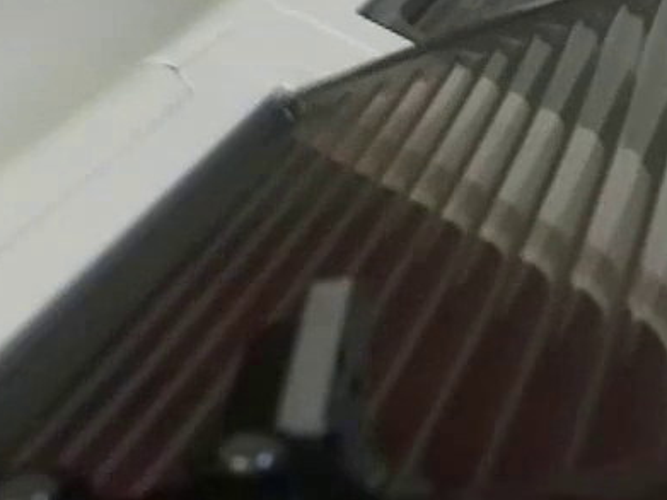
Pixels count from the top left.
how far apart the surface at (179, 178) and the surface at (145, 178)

0.009 m.

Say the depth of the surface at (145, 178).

0.299 m.

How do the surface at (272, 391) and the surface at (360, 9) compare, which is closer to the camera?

The surface at (272, 391).

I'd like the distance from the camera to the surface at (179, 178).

0.304 m.

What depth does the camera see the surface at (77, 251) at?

0.272 m.

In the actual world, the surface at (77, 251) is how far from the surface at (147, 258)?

0.015 m.

